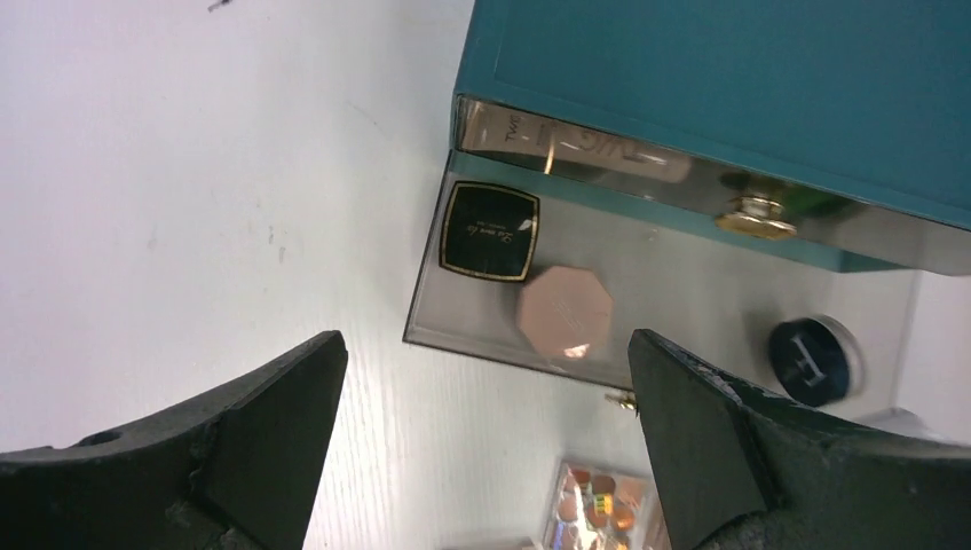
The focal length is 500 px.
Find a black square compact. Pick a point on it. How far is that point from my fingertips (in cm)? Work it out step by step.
Where the fingertips would meet: at (486, 338), depth ≈ 14.9 cm
Black square compact: at (490, 228), depth ≈ 34.1 cm
Forward = object depth - fingertip depth = 34.1 - 14.9 = 19.2 cm
Right of the fingertips ≈ 0.0 cm
Down from the fingertips ≈ -5.2 cm
Distance = sqrt(forward^2 + right^2 + down^2) = sqrt(19.2^2 + 0.0^2 + (-5.2)^2) = 19.9 cm
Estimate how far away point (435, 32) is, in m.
0.371
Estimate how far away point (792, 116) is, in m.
0.223
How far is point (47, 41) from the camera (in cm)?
34.0
